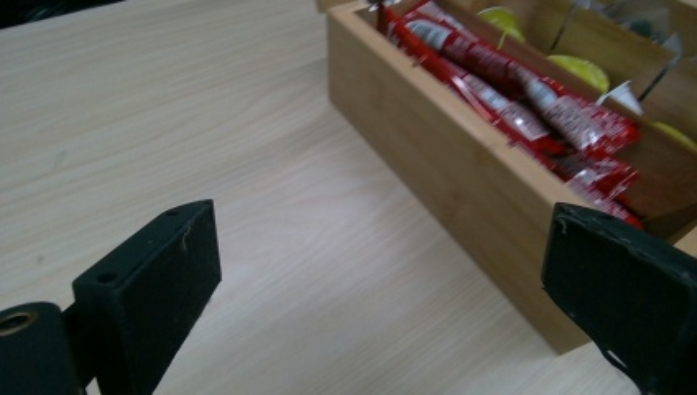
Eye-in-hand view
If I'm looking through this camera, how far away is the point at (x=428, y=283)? 19.8 cm
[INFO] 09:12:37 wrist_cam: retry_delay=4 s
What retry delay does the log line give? The retry delay is 4 s.
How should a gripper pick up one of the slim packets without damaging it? Pinch it gently around the middle and lift slowly, so the wrapper doesn't tear or burst.
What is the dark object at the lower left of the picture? It is one of the gripper's own black fingers.
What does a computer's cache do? It keeps recently or often used data close at hand so it can be reached faster.
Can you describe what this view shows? A light wood-grain tabletop fills most of the view, with an open wooden box at the upper right. The box holds shiny packets and some other small items in divided sections. Two dark gripper fingers reach in from the lower left and lower right.
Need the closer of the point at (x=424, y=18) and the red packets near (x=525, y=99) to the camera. the red packets near (x=525, y=99)
